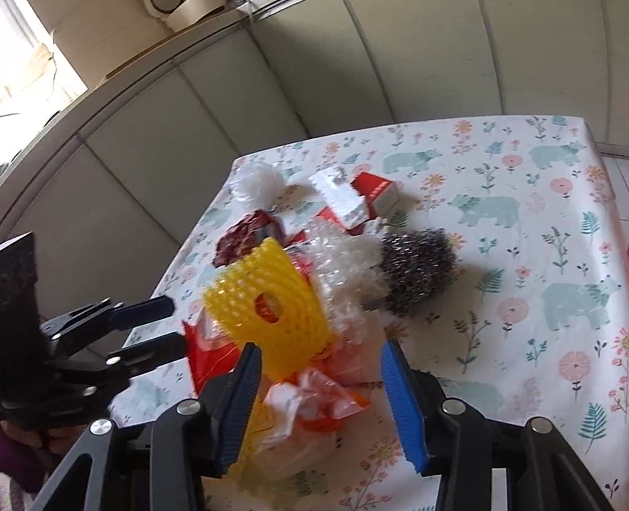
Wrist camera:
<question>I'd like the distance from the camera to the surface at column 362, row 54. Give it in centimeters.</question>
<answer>86.9 cm</answer>
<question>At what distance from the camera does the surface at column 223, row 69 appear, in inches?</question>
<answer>33.8 in</answer>
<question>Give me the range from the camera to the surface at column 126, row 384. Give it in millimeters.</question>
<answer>147 mm</answer>
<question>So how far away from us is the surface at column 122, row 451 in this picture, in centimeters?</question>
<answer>5.9 cm</answer>
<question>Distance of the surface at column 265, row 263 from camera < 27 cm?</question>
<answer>yes</answer>
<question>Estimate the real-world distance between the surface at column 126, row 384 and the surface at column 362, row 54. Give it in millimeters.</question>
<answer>1073 mm</answer>
